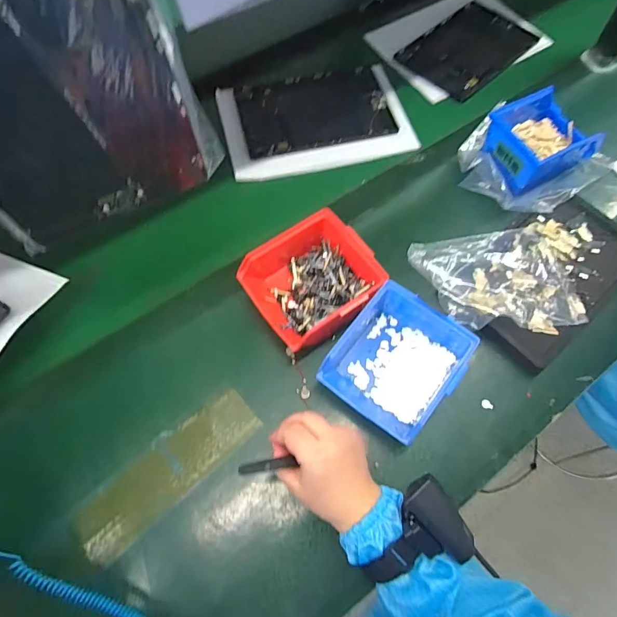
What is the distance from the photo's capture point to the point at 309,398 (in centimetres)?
46.0

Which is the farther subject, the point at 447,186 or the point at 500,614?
the point at 447,186

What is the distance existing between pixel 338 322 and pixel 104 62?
11.22 inches

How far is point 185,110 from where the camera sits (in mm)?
339

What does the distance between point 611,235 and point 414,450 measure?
0.392 meters

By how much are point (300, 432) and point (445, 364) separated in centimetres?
19.8

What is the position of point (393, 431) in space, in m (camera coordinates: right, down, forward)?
(0.089, 0.126, 0.408)

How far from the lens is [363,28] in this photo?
0.750 metres

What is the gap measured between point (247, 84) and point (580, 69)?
56.2 centimetres

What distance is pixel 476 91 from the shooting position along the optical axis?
66.6 centimetres

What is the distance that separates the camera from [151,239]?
549mm

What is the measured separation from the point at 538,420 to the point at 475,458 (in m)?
0.087

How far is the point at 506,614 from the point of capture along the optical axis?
0.307 meters

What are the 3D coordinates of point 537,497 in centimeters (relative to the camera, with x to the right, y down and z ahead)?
(58.5, 48.2, 98.0)

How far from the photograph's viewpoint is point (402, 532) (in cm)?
34.3

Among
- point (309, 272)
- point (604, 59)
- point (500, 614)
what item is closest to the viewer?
point (500, 614)

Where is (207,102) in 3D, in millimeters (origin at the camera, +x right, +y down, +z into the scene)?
(-156, -326, 685)

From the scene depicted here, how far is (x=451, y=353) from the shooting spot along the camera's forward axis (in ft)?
1.530

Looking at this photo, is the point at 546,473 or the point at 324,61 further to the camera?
the point at 546,473

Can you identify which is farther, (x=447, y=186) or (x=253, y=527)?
(x=447, y=186)

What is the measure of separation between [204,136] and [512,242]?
38.9 cm

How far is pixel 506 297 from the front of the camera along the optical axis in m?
0.487

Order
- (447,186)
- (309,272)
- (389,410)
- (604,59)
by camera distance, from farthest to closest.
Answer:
(604,59) > (447,186) > (309,272) > (389,410)
